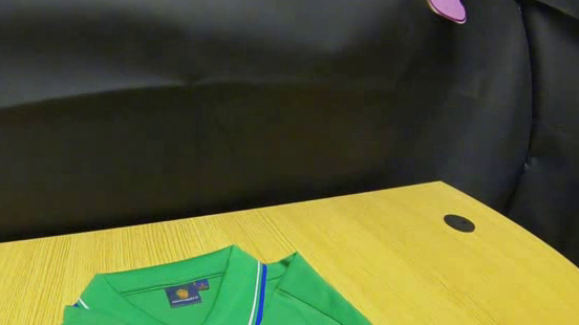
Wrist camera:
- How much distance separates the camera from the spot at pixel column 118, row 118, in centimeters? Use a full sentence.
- The camera depth at the spot at pixel column 118, row 118 is 29.6 cm.
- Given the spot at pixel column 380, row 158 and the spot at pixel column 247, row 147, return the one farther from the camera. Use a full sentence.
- Of the spot at pixel column 380, row 158 and the spot at pixel column 247, row 147, the more distant from the viewpoint is the spot at pixel column 380, row 158.
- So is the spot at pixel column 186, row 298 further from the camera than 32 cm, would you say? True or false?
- false
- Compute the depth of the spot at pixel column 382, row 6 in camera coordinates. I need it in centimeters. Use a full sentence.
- Measured from the camera, the spot at pixel column 382, row 6 is 39.8 cm away.
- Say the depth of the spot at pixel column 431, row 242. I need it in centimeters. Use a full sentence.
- The distance from the camera to the spot at pixel column 431, row 242 is 37.8 cm.
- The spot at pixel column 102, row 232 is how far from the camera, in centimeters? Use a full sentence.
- The camera's distance to the spot at pixel column 102, row 232 comes out to 30.0 cm.
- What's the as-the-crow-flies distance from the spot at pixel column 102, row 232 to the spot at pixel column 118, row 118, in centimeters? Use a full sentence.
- The estimated distance from the spot at pixel column 118, row 118 to the spot at pixel column 102, row 232 is 13.7 cm.
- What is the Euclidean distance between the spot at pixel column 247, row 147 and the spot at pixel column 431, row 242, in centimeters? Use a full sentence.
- The spot at pixel column 247, row 147 and the spot at pixel column 431, row 242 are 25.7 cm apart.
